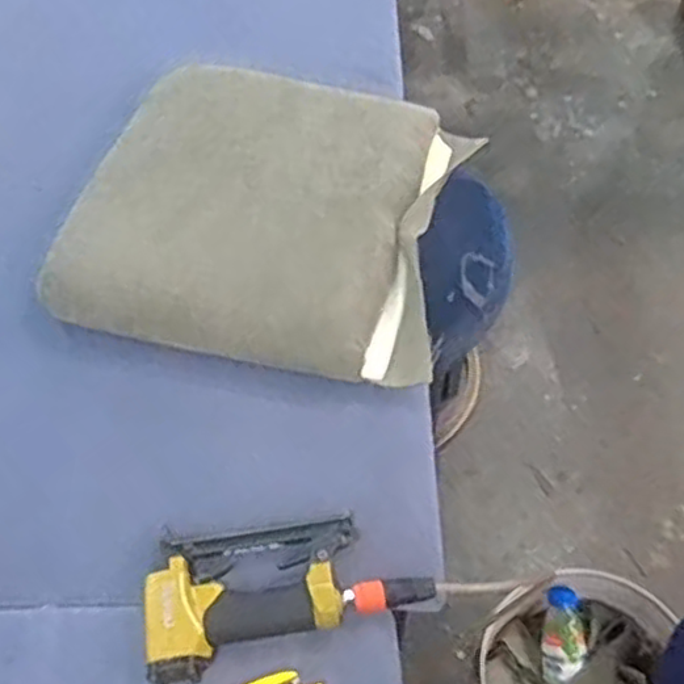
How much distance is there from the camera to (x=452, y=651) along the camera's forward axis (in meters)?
1.525

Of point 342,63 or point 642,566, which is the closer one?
point 342,63

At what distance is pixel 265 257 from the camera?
36.18 inches

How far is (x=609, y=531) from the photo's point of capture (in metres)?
1.691

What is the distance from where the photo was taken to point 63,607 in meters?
0.767

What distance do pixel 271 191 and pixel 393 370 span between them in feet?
0.886

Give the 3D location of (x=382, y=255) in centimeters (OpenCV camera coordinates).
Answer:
(4.6, -9.8, 96.5)

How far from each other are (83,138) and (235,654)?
77.0 centimetres

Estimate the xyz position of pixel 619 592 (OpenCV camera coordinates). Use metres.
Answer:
(0.423, 0.383, 1.264)

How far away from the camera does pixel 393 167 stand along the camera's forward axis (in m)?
1.059

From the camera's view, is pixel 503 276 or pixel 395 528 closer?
pixel 395 528

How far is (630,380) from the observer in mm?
1951

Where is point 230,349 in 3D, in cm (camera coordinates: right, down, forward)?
(-11.9, 0.9, 89.2)

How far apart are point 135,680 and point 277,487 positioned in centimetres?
21.5

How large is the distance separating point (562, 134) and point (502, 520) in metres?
1.293

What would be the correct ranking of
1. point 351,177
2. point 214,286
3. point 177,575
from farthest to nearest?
point 351,177
point 214,286
point 177,575

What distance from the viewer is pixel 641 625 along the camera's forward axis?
49.44 inches

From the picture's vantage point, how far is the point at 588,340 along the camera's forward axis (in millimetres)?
2025

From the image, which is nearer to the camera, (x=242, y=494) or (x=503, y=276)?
(x=242, y=494)

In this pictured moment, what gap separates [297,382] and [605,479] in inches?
43.27

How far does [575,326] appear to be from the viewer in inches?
80.68

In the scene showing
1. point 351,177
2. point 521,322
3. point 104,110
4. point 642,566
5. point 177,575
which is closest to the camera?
point 177,575

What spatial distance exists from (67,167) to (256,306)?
428mm
